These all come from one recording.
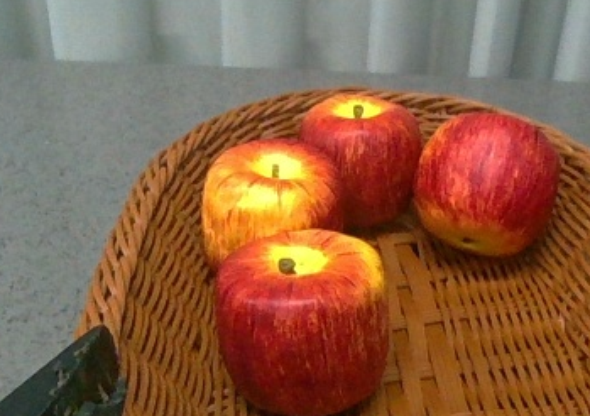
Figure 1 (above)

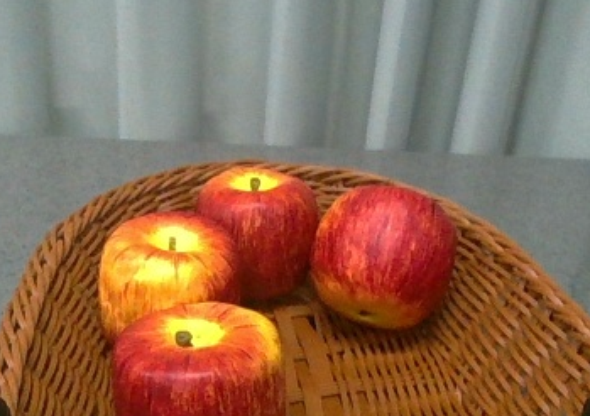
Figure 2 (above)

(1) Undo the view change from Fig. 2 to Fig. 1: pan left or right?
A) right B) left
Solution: A
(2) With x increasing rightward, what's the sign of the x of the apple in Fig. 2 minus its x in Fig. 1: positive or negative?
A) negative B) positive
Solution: A
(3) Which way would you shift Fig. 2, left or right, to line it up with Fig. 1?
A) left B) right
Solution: B
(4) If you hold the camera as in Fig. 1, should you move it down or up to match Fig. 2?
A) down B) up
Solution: B
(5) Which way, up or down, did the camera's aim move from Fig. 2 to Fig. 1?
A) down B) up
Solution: A
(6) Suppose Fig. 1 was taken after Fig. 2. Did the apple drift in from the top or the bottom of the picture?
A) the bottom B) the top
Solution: A
